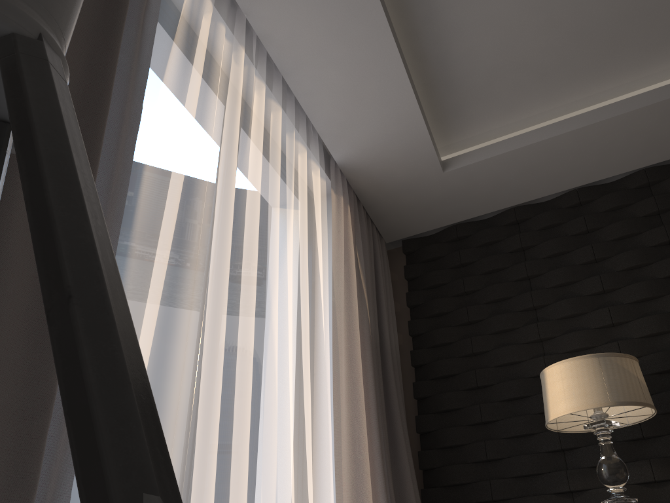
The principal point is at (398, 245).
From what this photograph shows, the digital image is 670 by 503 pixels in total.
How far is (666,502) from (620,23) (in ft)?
7.42

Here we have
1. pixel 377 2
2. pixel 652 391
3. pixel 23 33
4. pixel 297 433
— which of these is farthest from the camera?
pixel 652 391

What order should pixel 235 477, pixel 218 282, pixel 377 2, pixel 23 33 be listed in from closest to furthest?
1. pixel 23 33
2. pixel 235 477
3. pixel 218 282
4. pixel 377 2

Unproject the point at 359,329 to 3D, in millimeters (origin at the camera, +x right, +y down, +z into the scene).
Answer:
(-200, 432, 2960)

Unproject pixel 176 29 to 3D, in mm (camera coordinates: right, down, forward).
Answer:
(-718, -698, 1863)

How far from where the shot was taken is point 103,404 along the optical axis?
0.69ft

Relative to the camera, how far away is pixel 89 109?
48.4 inches

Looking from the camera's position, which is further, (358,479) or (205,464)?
(358,479)

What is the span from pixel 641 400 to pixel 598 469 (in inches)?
13.4

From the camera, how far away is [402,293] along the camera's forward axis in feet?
12.7

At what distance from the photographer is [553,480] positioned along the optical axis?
9.53ft

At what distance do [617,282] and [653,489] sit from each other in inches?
41.9

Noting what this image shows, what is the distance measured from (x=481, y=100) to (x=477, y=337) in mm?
1363

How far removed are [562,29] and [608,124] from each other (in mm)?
606

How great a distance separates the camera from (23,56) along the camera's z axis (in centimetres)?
31

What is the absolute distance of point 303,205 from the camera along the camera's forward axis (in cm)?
265

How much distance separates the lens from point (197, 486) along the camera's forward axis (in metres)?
1.48

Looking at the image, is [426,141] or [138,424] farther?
[426,141]

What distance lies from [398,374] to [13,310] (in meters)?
2.68

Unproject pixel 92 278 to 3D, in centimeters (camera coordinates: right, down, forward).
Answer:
(-13, 1, 24)

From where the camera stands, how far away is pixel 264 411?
1.91 meters

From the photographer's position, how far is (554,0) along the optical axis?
2601 millimetres

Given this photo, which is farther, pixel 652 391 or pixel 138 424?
pixel 652 391
